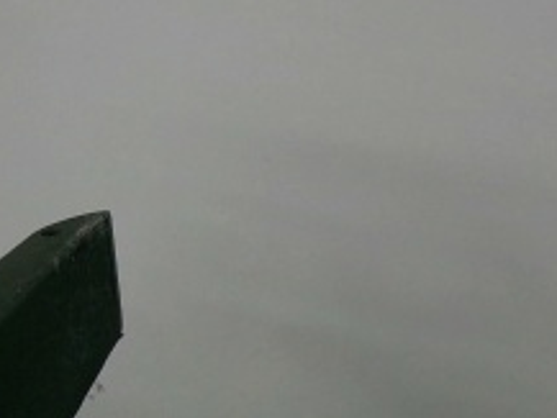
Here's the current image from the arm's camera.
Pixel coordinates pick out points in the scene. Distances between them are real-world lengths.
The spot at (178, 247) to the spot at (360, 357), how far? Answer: Approx. 5.9 cm
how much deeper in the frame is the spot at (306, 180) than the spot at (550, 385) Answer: Approx. 4.1 cm
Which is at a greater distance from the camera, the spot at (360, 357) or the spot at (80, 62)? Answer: The spot at (80, 62)
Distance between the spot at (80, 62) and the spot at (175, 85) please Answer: Approx. 3.9 cm
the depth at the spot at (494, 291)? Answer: Approx. 14.8 cm
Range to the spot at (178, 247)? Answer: Approx. 16.0 cm
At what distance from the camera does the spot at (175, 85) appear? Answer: Approx. 20.1 cm
